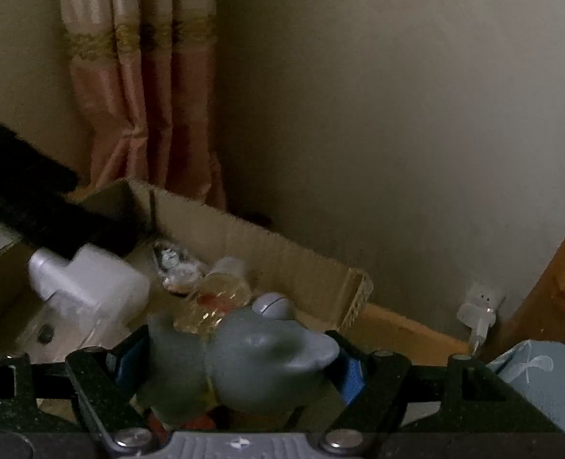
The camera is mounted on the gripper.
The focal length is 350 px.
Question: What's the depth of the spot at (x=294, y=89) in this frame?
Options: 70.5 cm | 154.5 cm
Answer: 70.5 cm

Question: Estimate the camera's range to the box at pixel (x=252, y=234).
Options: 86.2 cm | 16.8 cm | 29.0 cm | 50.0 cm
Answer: 29.0 cm

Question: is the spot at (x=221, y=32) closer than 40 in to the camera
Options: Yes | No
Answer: Yes

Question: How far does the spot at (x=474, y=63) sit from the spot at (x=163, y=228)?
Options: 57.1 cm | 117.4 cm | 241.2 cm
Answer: 57.1 cm

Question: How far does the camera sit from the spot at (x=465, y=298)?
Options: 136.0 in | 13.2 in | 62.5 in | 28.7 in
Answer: 28.7 in

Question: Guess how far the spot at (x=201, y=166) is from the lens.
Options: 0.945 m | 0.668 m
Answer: 0.668 m

